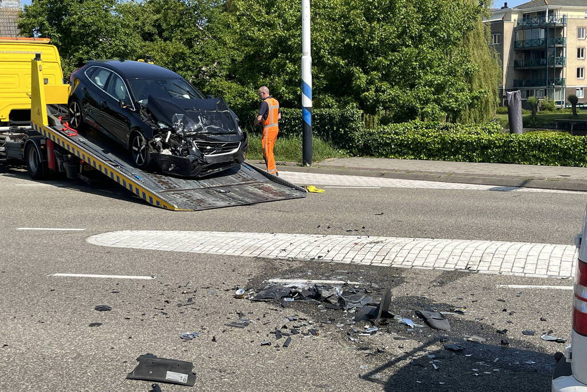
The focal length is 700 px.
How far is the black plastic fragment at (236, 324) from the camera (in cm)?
569.9
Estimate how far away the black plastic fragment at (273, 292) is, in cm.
640.8
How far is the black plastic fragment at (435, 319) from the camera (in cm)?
564.8
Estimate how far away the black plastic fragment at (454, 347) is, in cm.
507.8
